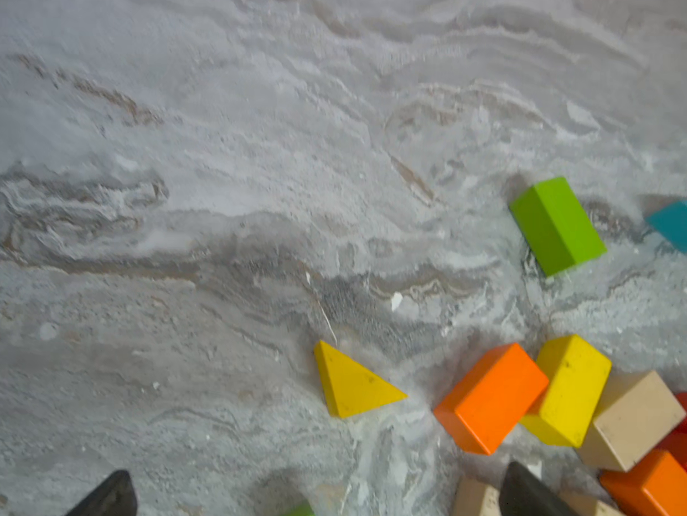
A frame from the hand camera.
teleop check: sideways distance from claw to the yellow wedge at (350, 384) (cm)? About 1.8 centimeters right, I think.
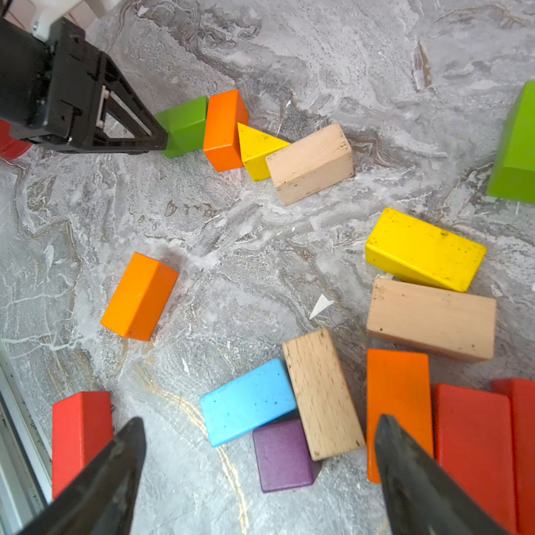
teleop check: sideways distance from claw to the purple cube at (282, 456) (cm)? About 1.0 centimeters right, I think.
